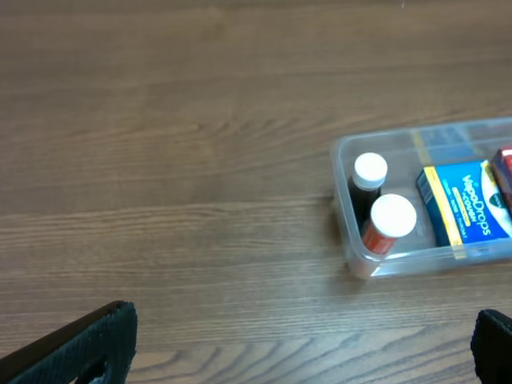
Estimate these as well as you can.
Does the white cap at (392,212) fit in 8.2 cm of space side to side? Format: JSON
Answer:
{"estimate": true}
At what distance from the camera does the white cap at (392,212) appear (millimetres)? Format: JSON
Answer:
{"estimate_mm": 269}
